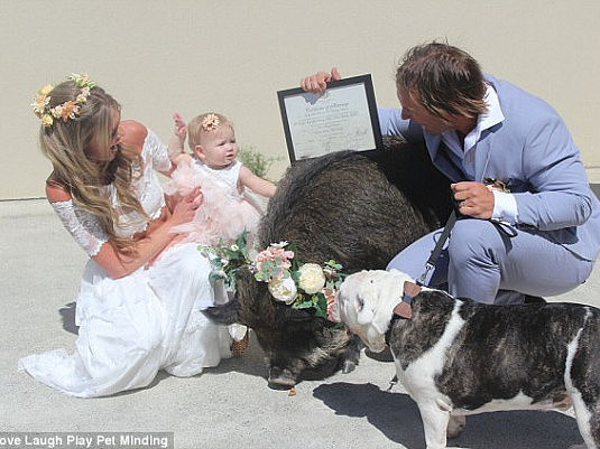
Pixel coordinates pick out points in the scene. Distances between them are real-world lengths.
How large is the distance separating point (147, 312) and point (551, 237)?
1936mm

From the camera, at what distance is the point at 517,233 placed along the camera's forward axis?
136 inches

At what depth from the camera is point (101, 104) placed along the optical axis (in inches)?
160

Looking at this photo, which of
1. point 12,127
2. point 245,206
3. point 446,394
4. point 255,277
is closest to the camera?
point 446,394

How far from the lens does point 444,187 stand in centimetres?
421

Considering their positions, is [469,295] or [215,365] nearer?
[469,295]

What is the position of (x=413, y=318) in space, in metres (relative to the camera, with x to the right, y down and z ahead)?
(0.42, 0.35, 3.12)

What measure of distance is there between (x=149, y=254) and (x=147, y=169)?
49cm

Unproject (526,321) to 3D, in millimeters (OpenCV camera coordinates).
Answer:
(812, 350, 3030)

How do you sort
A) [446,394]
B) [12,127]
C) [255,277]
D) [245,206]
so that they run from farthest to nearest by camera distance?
[12,127] → [245,206] → [255,277] → [446,394]

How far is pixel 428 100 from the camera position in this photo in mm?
3516

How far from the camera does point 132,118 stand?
840 centimetres

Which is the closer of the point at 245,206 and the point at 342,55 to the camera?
the point at 245,206

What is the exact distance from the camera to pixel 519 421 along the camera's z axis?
11.7 feet

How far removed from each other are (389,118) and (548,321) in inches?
67.6

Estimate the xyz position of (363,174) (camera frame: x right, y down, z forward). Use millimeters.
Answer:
(315, -249, 4176)

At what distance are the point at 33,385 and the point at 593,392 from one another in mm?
2718

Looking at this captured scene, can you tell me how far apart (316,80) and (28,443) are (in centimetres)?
218

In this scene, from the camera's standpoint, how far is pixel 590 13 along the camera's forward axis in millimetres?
8507

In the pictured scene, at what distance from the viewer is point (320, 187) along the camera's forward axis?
414cm

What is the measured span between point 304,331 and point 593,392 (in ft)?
4.47

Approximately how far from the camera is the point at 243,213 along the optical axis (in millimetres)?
4500

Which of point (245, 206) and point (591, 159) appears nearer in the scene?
point (245, 206)
